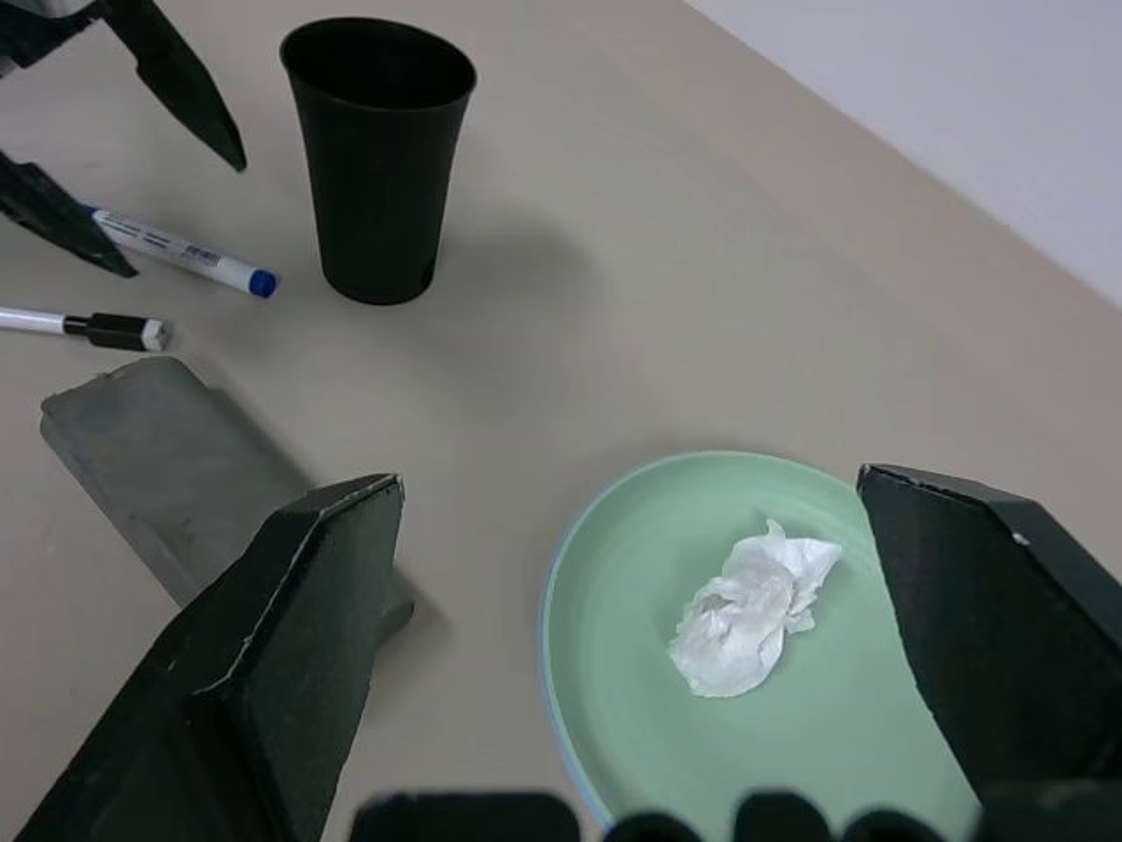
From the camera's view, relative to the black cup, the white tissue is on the right.
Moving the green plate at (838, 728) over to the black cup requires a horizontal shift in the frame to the left.
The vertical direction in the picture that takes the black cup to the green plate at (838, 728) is down.
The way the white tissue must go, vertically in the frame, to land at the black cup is up.
